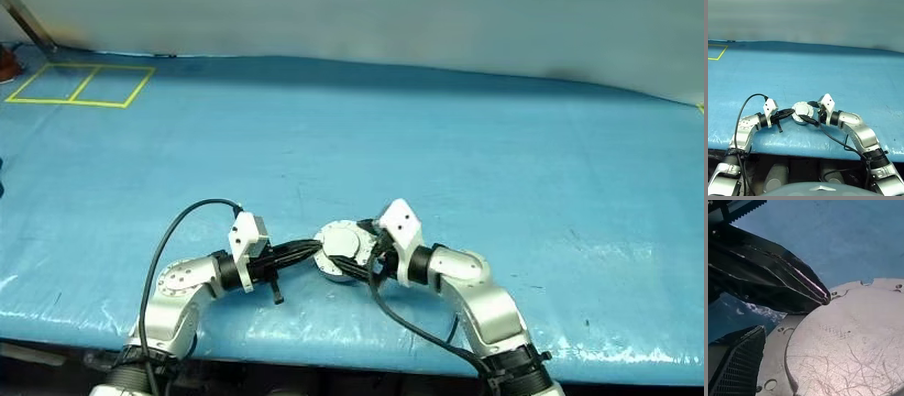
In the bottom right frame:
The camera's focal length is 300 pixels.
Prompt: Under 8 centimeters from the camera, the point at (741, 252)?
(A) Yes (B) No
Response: B

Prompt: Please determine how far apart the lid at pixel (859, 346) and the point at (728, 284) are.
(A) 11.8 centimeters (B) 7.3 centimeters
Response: B

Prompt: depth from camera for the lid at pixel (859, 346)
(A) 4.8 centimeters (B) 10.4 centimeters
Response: B

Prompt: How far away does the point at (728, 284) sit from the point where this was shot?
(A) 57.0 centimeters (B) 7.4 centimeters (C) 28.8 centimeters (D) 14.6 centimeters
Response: D

